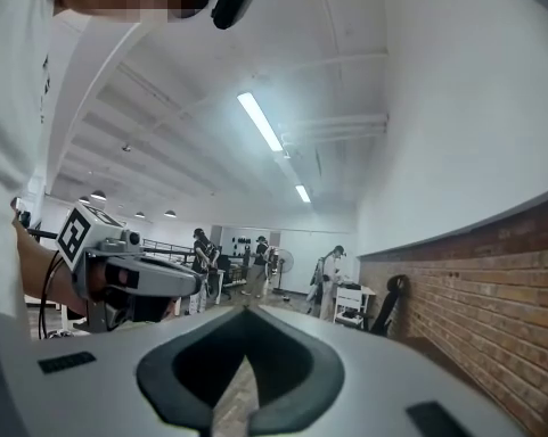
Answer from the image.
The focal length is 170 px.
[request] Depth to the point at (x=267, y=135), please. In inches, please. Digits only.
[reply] 96.1
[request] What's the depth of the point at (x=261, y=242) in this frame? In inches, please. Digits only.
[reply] 200.4
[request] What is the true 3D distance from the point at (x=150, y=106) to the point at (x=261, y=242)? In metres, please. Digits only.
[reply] 4.306
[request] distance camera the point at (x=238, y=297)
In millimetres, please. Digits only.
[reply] 4232
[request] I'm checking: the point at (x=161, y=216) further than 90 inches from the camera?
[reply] Yes.
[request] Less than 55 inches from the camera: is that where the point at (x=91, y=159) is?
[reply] No.
